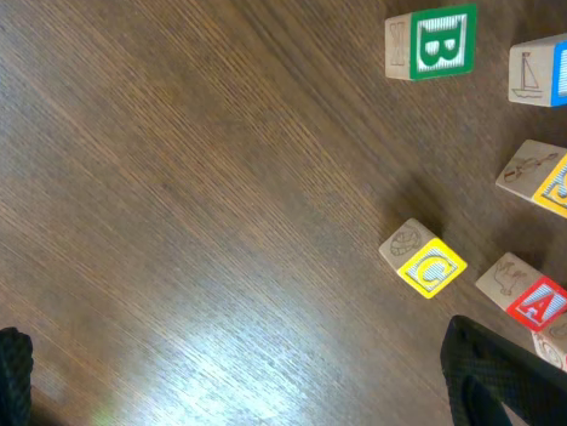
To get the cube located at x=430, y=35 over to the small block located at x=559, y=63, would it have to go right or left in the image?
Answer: Right
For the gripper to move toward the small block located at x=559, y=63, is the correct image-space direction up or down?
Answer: Up
